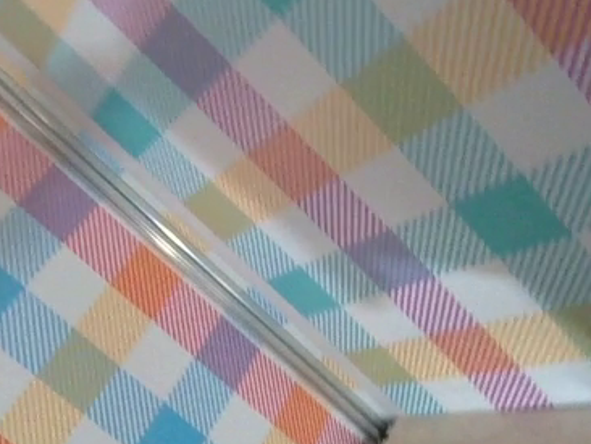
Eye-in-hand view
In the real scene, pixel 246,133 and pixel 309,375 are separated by 479 mm, point to point.
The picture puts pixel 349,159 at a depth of 719 mm.
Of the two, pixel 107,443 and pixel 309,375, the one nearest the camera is pixel 107,443.
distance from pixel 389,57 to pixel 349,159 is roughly 137 mm
